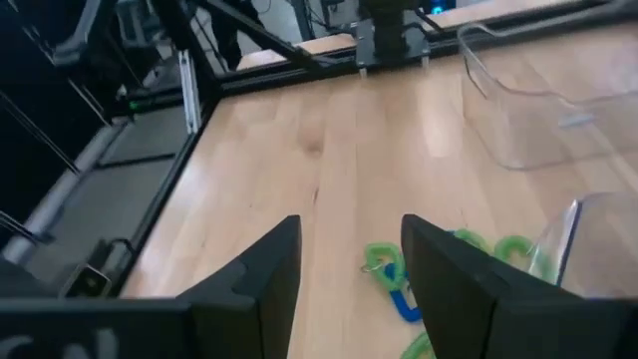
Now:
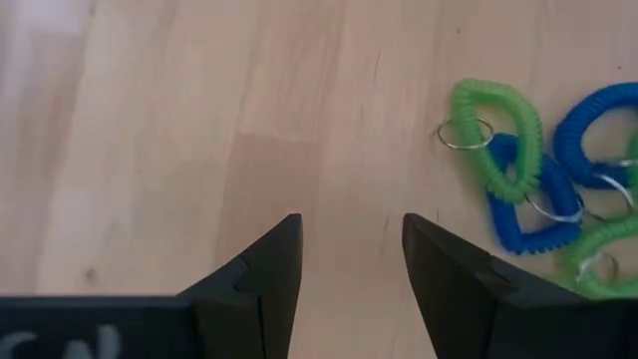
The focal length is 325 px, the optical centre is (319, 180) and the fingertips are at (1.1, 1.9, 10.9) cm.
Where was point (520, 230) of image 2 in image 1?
[408, 307]
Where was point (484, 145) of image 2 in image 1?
[380, 266]
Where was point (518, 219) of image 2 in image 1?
[409, 303]
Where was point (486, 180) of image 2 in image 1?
[384, 284]
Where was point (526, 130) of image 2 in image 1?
[395, 258]
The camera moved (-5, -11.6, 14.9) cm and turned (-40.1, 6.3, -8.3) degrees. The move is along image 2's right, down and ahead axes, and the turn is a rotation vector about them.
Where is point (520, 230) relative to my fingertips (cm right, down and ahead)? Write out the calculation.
Match in image 1: (408, 307)
Lens distortion: small
Corrected for the turn = (408, 307) rotated by (40.1, -6.3, 8.3) degrees = (366, 79)
Shift in x = 366 - 520 = -154 px
Pixels from centre = 366 - 319 = 47 px
Depth = (focal length · move right - pixels from centre · move ahead) / shift = (325 · (-5) - 47 · 14.9) / (-154) = (-1625 - 700.3) / (-154) = -2325.3 / (-154) = 15.1 cm
Right of the camera = (x - centre x) · depth / focal length = (520 - 319) · 15.1 / 325 = 9.3 cm
Down from the camera = (y - centre y) · depth / focal length = (230 - 180) · 15.1 / 325 = 2.3 cm
Offset = (right, down, depth) - fingertips = (9.3, 2.3, 15.1) - (1.1, 1.9, 10.9) = (8.2, 0.4, 4.2) cm
Between the fingers? no
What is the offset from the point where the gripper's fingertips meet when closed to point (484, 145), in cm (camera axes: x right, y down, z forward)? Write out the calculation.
Match in image 1: (380, 266)
Lens distortion: small
Corrected for the turn = (380, 266) rotated by (40.1, -6.3, 8.3) degrees = (349, 34)
Shift in x = 349 - 484 = -135 px
Pixels from centre = 349 - 319 = 30 px
Depth = (focal length · move right - pixels from centre · move ahead) / shift = (325 · (-5) - 30 · 14.9) / (-135) = (-1625 - 447) / (-135) = -2072 / (-135) = 15.3 cm
Right of the camera = (x - centre x) · depth / focal length = (484 - 319) · 15.3 / 325 = 7.8 cm
Down from the camera = (y - centre y) · depth / focal length = (145 - 180) · 15.3 / 325 = -1.6 cm
Offset = (right, down, depth) - fingertips = (7.8, -1.6, 15.3) - (1.1, 1.9, 10.9) = (6.7, -3.5, 4.4) cm
Between the fingers? no
